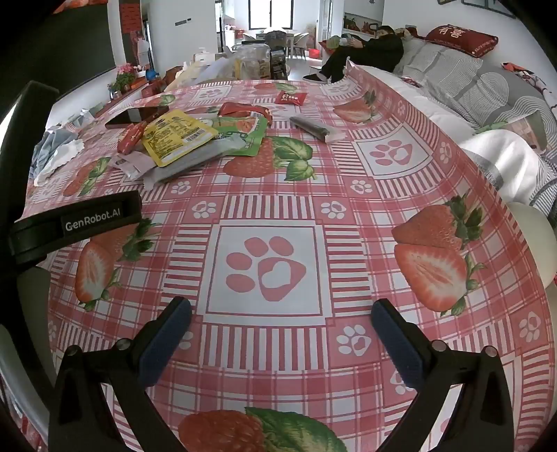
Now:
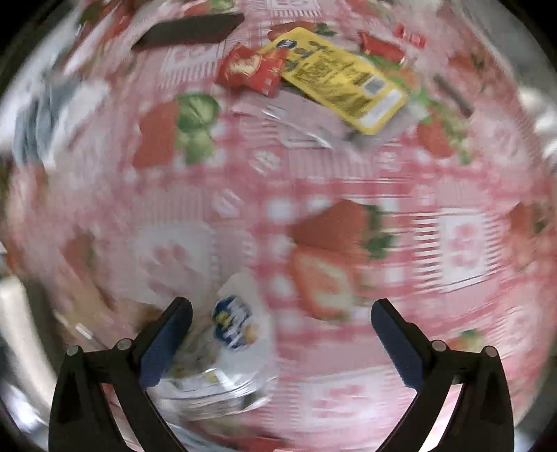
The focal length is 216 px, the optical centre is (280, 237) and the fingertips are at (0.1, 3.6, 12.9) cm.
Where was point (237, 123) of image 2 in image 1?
[110, 173]
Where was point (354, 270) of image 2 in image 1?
[111, 266]
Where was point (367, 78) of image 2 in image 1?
[193, 132]
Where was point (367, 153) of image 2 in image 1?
[162, 183]
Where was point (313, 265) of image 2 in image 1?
[91, 256]
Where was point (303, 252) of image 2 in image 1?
[90, 247]
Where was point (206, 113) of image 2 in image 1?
[103, 168]
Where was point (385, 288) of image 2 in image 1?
[126, 287]
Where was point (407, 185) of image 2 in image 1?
[185, 203]
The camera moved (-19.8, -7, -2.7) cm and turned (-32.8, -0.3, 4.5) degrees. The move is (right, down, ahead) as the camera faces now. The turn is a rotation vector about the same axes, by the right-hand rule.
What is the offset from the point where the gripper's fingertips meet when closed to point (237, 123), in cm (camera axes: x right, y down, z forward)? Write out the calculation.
In image 1: (110, 173)
Lens distortion: too large to triangulate
Depth ≈ 16.6 cm
Right of the camera ≈ -3.7 cm
Down from the camera ≈ -9.9 cm
Offset = (right, down, depth) - fingertips = (-3.7, -9.9, 16.6) - (0.1, 3.6, 12.9) = (-3.8, -13.5, 3.7) cm
Would the fingertips close on that exact spot? no
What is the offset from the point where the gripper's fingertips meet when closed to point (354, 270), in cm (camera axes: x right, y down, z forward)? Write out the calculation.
In image 1: (111, 266)
Lens distortion: too large to triangulate
Depth ≈ 15.9 cm
Right of the camera ≈ 5.8 cm
Down from the camera ≈ 2.5 cm
Offset = (right, down, depth) - fingertips = (5.8, 2.5, 15.9) - (0.1, 3.6, 12.9) = (5.7, -1.1, 3.0) cm
Would the fingertips close on that exact spot? no
